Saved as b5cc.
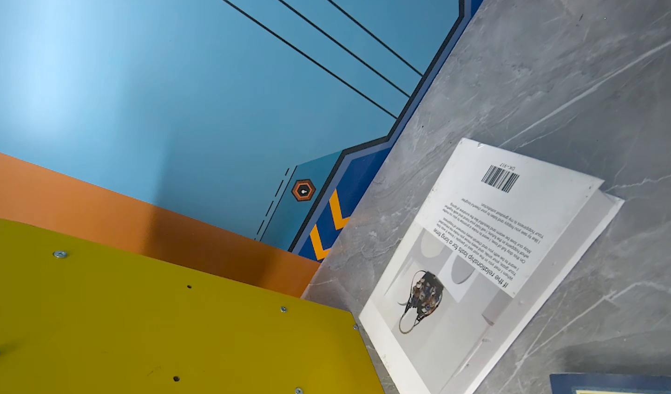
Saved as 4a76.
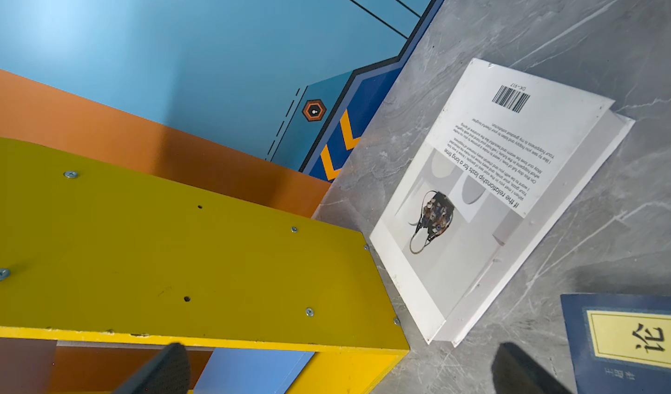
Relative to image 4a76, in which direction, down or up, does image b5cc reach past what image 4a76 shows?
Up
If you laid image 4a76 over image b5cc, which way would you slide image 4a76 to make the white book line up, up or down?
Down
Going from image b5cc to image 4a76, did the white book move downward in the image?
No
